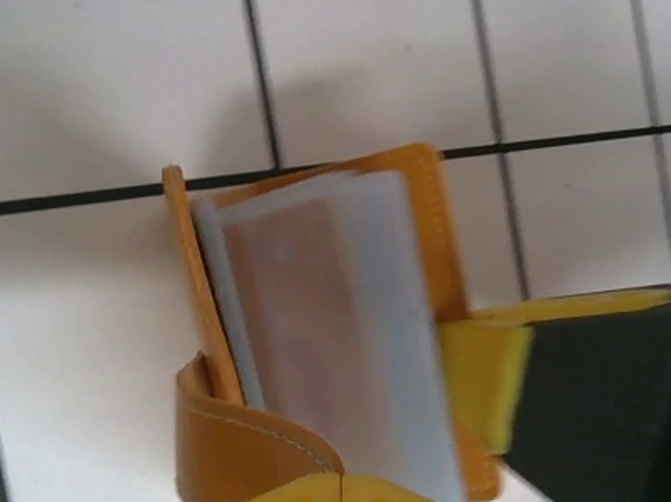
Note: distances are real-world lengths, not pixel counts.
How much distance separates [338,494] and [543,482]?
9.1 centimetres

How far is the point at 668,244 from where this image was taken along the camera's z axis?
31.6 centimetres

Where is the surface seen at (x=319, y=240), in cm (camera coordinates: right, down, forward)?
(-0.4, -0.3, 17.1)

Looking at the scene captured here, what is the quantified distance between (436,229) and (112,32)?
0.11 m

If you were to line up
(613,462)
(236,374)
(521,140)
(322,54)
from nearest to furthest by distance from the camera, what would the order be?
(613,462) < (236,374) < (322,54) < (521,140)

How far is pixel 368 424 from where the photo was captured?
6.64 inches

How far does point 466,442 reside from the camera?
181 mm

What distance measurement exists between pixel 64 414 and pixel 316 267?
85 mm

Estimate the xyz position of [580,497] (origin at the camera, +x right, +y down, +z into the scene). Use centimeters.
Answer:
(5.6, 5.7, 15.0)

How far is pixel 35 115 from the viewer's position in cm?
18.9

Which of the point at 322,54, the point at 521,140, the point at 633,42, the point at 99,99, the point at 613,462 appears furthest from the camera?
the point at 633,42

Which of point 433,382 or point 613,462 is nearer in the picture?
point 613,462

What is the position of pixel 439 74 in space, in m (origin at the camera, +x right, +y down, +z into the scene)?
(0.040, -0.068, 0.258)

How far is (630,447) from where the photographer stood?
5.66 inches

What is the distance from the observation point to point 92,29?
19.8 centimetres

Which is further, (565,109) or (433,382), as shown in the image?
(565,109)

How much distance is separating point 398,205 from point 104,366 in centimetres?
9.8

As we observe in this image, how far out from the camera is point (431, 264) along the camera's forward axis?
18.6 cm

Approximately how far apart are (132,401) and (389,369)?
0.08 metres

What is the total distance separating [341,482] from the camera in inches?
3.38

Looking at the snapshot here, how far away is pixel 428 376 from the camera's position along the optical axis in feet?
0.56

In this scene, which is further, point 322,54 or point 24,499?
point 322,54
